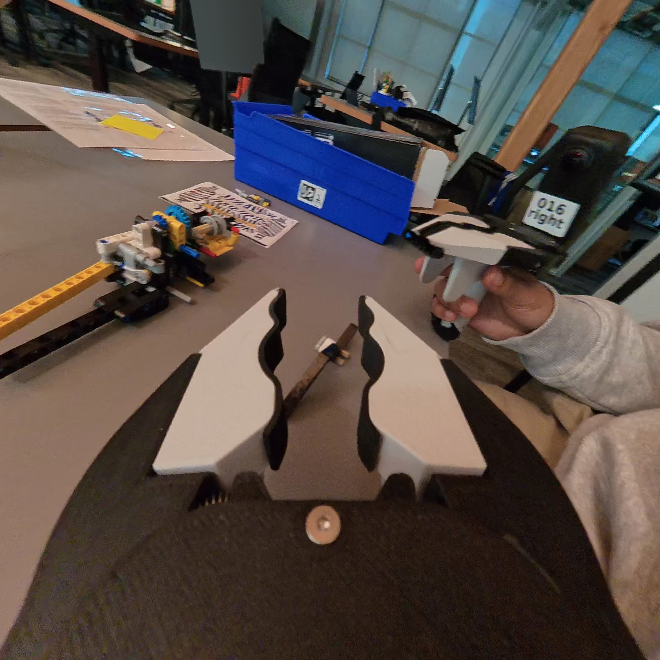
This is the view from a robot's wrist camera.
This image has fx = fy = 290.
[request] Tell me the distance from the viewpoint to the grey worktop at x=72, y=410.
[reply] 15.7 cm or so.
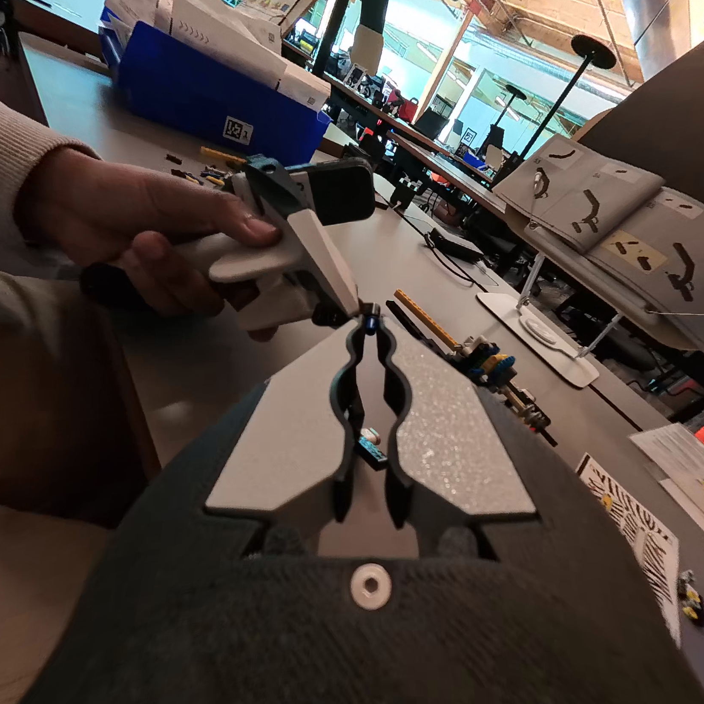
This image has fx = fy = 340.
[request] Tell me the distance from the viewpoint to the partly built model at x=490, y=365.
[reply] 30.3 cm or so.
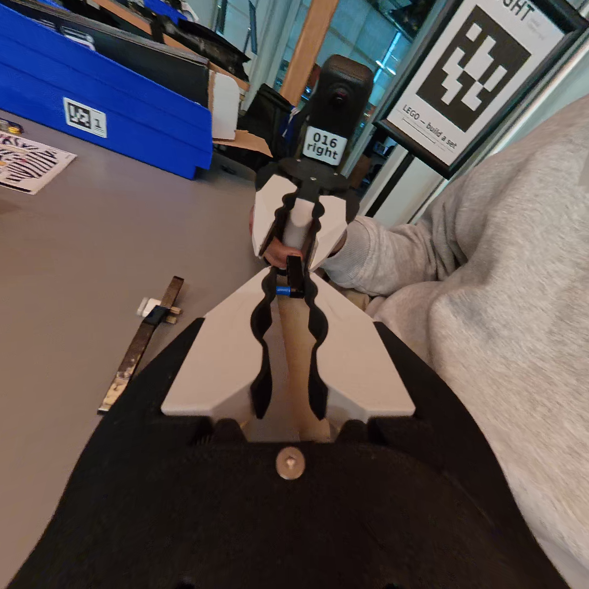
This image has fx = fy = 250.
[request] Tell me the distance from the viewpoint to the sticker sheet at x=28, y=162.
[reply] 24.9 cm or so.
